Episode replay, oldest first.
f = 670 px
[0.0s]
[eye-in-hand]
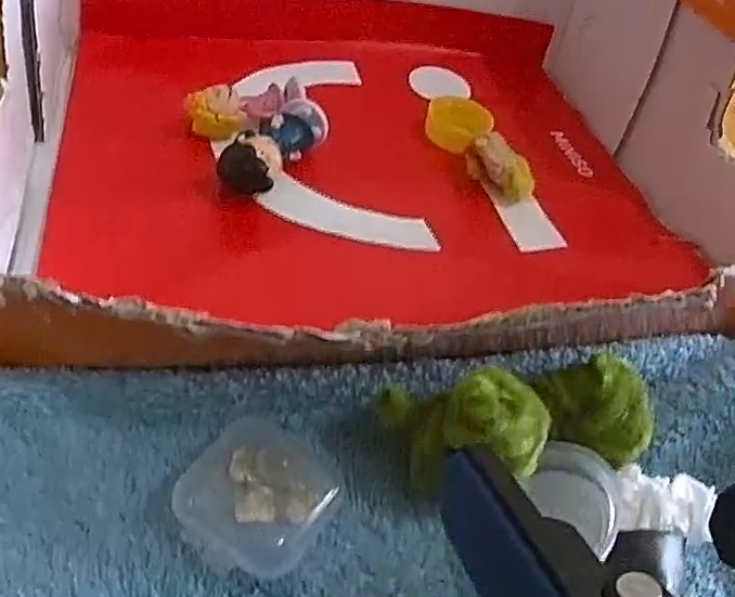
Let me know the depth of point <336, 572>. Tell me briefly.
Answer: Estimated at 0.153 m.
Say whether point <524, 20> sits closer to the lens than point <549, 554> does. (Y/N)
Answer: N
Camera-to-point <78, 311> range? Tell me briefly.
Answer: About 0.137 m.
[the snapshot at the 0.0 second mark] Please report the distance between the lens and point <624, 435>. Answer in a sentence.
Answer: It's about 0.171 m away.
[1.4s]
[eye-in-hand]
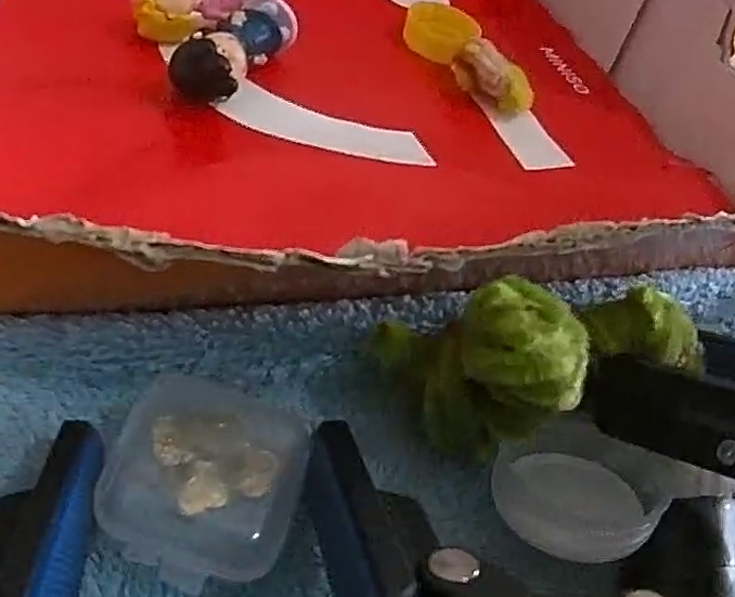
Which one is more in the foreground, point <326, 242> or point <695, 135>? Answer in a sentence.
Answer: The closer one is point <326, 242>.
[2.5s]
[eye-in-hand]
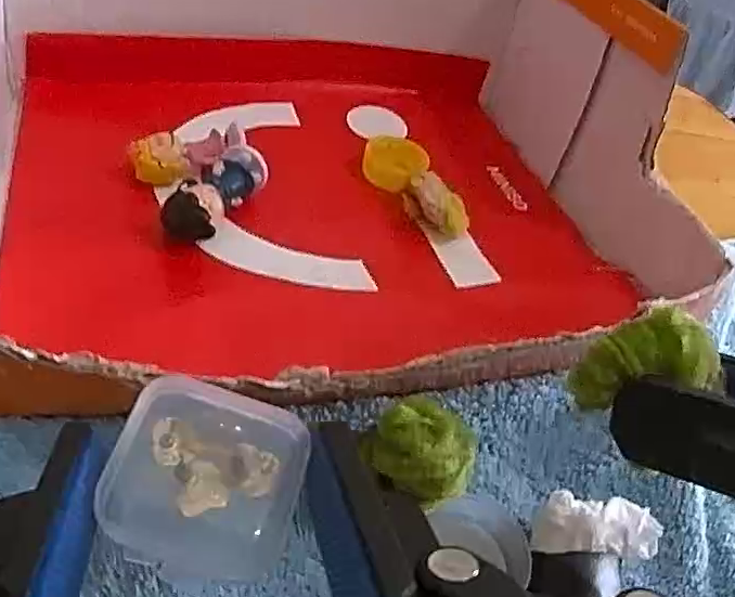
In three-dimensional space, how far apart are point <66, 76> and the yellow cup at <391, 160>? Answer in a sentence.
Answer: My estimate is 0.164 m.
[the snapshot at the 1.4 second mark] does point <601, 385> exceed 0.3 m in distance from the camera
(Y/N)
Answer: N
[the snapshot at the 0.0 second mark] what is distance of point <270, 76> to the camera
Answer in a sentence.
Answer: The depth is 0.295 m.
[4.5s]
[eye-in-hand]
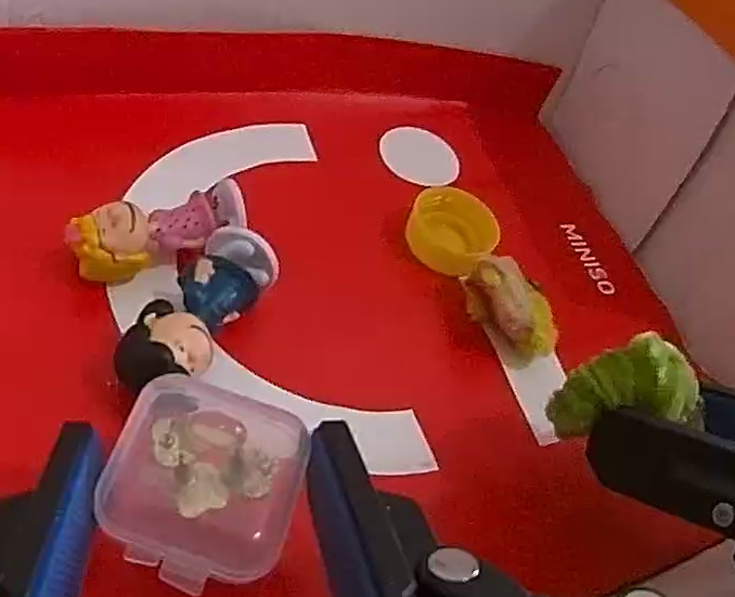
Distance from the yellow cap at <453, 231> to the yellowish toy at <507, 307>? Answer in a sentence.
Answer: It comes to 0.038 m.
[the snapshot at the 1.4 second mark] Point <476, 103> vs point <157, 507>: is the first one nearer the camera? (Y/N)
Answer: N
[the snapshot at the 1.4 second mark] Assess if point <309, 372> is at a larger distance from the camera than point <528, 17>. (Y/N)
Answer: N
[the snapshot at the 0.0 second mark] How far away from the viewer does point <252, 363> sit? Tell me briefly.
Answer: Depth: 0.165 m.
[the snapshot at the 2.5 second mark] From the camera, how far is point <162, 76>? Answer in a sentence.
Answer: I'd estimate 0.308 m.
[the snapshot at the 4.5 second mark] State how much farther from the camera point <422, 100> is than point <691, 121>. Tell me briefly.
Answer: Approximately 0.044 m.
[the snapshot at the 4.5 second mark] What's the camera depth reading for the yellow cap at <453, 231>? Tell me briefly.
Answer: Roughly 0.214 m from the viewpoint.
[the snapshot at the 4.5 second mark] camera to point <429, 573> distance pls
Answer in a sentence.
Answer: I'd estimate 0.080 m.
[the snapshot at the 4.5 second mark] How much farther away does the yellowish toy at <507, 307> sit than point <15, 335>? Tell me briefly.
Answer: Just about 0.039 m.
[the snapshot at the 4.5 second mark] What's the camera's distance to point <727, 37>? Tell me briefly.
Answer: Somewhere near 0.199 m.
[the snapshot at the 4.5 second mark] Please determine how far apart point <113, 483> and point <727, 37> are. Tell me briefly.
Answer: About 0.232 m, straight-line.
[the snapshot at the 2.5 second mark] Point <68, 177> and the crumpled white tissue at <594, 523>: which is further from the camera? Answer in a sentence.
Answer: My answer is point <68, 177>.
